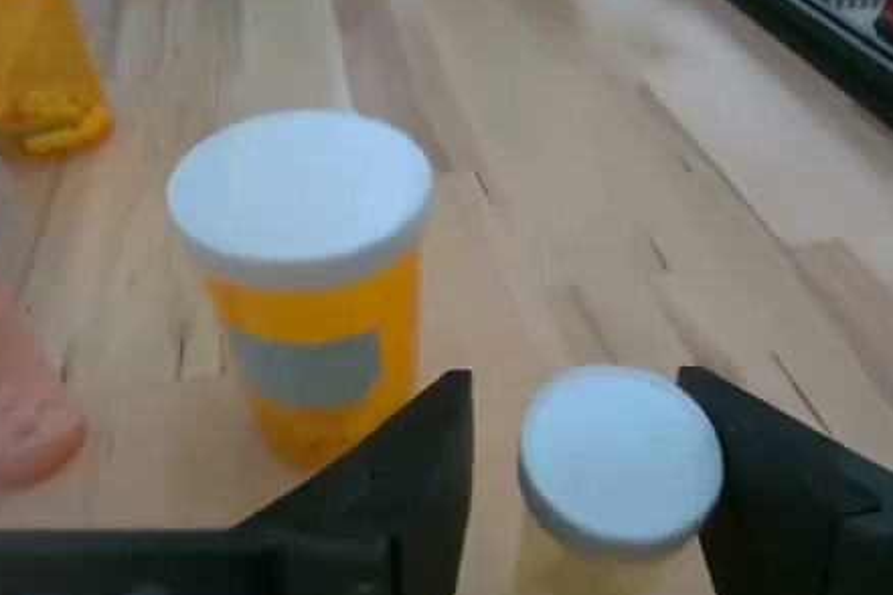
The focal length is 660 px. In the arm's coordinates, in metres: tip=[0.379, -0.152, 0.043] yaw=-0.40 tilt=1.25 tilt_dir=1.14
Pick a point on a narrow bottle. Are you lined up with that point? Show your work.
Narrow bottle: pixel (620, 458)
Where the gripper would land if lowered vertically: (521, 542)
Offset right in the picture ≈ 0.005 m
Offset up in the picture ≈ -0.022 m (measured parallel to the ground, though from here the point appears above the landing spot)
Picture right, in the arm's axes = (cos(yaw), sin(yaw)) = (cos(-0.40), sin(-0.40)) = (0.921, -0.389)
Picture up, in the arm's axes = (-sin(yaw), cos(yaw)) = (0.389, 0.921)
Move = offset right · picture right + offset up · picture up = 0.005 · (0.921, -0.389) + (-0.022) · (0.389, 0.921) = (-0.004, -0.022) m
Target = tip + move = (0.379, -0.152) + (-0.004, -0.022) = (0.375, -0.174) m
Length of the move = √((-0.004)² + (-0.022)²) = 0.022 m
Lined up (within 0.02 m)? 0.022 ≥ 0.02, so no
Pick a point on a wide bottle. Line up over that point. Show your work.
Wide bottle: pixel (300, 217)
Where the gripper would land if lowered vertically: (521, 542)
Offset right in the picture ≈ -0.046 m
Offset up in the picture ≈ 0.019 m
Picture right, in the arm's axes = (cos(yaw), sin(yaw)) = (cos(-0.40), sin(-0.40)) = (0.921, -0.389)
Picture up, in the arm's axes = (-sin(yaw), cos(yaw)) = (0.389, 0.921)
Move = offset right · picture right + offset up · picture up = -0.046 · (0.921, -0.389) + 0.019 · (0.389, 0.921) = (-0.035, 0.035) m
Target = tip + move = (0.379, -0.152) + (-0.035, 0.035) = (0.344, -0.117) m
Length of the move = √((-0.035)² + 0.035²) = 0.049 m
Already lined up (within 0.02 m)? 0.049 ≥ 0.02, so no
